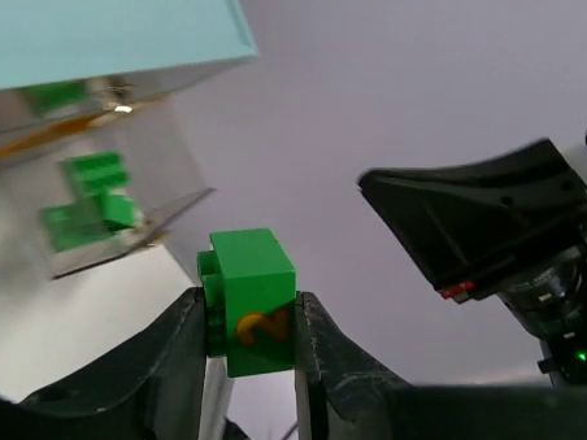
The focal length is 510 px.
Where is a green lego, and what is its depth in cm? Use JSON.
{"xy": [248, 277], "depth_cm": 12.9}
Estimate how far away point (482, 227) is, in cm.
29.0
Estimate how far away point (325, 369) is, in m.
0.09
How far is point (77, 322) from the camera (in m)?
0.47
